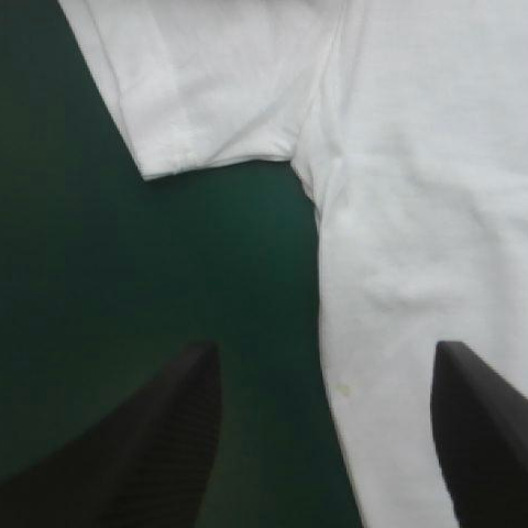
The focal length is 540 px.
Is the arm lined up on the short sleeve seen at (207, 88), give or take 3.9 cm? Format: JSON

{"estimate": false}

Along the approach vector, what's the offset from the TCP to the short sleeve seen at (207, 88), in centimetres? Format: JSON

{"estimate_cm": 14.3}

